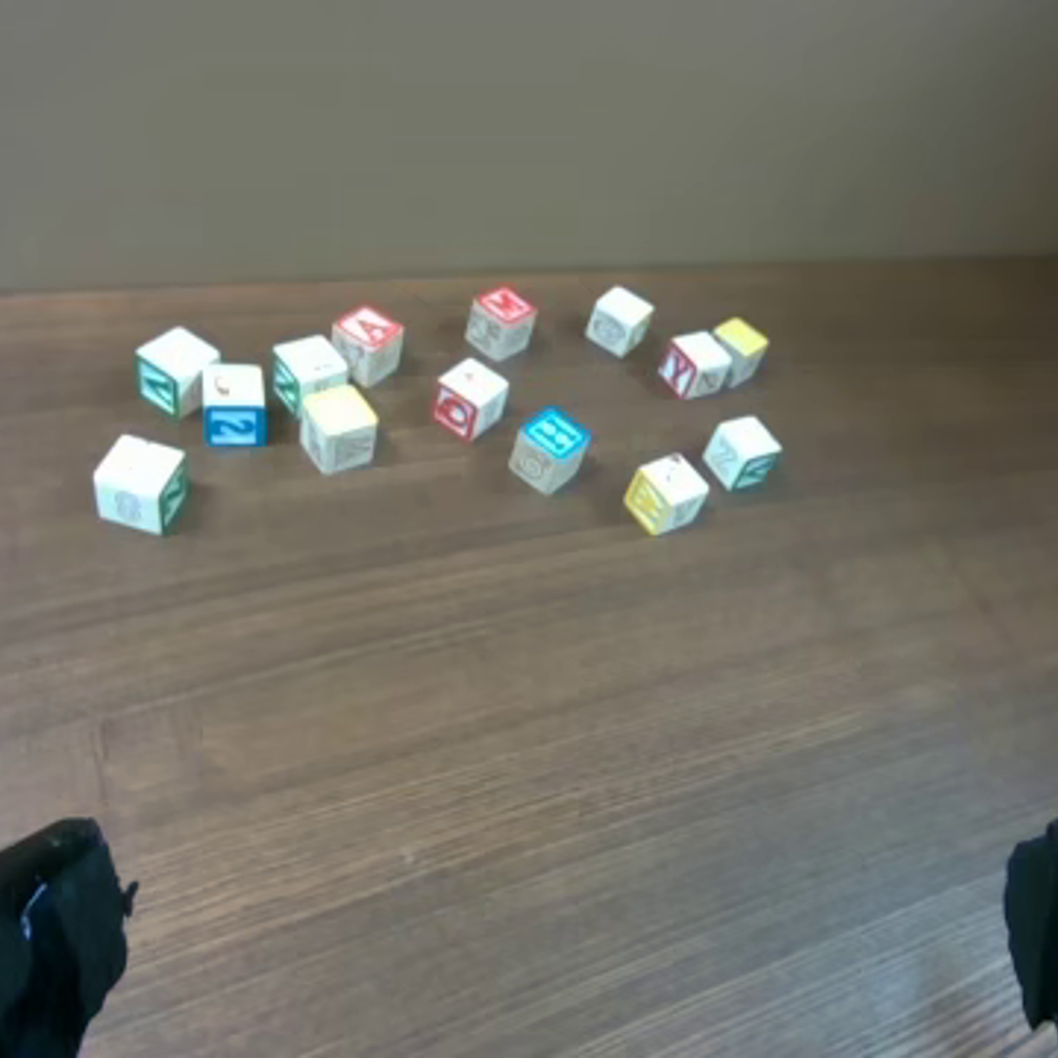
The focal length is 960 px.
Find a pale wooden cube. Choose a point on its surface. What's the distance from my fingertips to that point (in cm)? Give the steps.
Where the fingertips would meet: at (572, 868), depth: about 9.5 cm
Pale wooden cube: at (339, 421), depth: about 49.2 cm
Forward = object depth - fingertip depth = 49.2 - 9.5 = 39.7 cm
Right of the fingertips: about -12.4 cm
Down from the fingertips: about -9.0 cm
Total distance = sqrt(forward^2 + right^2 + down^2) = sqrt(39.7^2 + (-12.4)^2 + (-9.0)^2) = 42.6 cm
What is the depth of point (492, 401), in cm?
53.6
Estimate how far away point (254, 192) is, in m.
0.55
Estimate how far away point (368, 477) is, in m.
0.51
